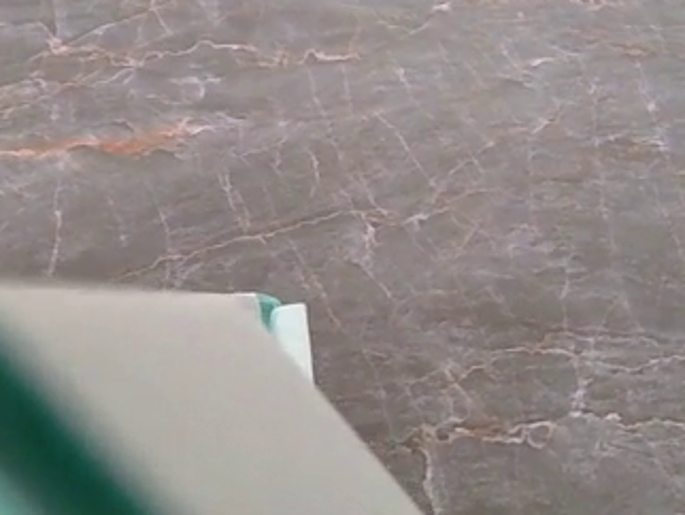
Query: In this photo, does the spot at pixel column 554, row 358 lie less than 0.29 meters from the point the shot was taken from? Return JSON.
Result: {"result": true}
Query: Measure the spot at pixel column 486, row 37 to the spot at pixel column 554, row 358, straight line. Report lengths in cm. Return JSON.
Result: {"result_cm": 11.5}
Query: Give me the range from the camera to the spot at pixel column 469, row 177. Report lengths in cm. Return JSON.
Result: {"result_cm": 22.2}
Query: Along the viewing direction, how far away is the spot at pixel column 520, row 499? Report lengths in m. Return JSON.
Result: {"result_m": 0.167}
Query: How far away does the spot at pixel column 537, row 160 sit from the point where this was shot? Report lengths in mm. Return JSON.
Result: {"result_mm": 226}
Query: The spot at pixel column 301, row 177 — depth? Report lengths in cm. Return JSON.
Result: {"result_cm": 22.3}
